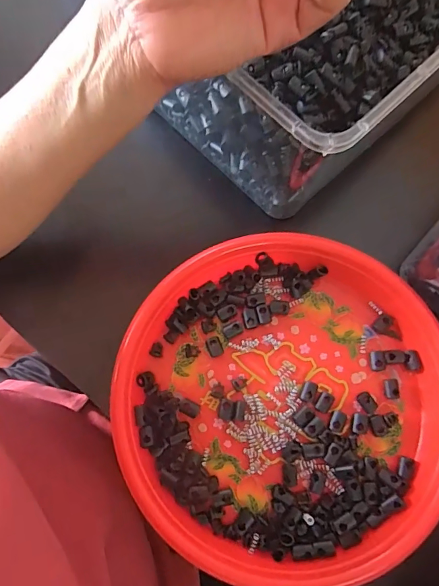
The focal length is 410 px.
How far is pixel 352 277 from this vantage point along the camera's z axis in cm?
32.7

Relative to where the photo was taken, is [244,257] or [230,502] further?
[244,257]

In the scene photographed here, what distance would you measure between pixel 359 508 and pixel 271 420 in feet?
0.274

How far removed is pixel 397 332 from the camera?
325mm

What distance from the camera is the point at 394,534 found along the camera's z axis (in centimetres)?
27.1

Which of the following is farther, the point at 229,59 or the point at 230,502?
the point at 230,502

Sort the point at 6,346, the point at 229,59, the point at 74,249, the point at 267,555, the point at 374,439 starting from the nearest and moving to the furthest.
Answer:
the point at 229,59 → the point at 267,555 → the point at 374,439 → the point at 74,249 → the point at 6,346

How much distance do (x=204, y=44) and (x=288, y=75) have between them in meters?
0.140

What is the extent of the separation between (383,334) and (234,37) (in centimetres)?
23.2

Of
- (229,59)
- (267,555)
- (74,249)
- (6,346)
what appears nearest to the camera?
(229,59)

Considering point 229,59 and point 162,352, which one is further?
point 162,352

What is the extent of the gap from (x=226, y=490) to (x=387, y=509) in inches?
4.44

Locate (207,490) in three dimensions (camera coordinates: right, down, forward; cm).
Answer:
(-0.8, 14.1, 28.7)

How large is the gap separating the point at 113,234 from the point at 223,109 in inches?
7.41

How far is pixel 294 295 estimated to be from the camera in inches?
12.91

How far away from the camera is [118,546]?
1.004 ft

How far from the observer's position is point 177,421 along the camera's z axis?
30.0cm

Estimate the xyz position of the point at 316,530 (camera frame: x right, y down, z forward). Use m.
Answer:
(0.067, 0.165, 0.281)

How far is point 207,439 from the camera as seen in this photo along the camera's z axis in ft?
0.986

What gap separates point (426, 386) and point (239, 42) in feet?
0.859

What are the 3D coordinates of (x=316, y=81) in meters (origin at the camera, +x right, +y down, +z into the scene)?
(0.070, -0.152, 0.311)

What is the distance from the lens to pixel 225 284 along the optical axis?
329mm

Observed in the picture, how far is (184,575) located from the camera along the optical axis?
36.6cm
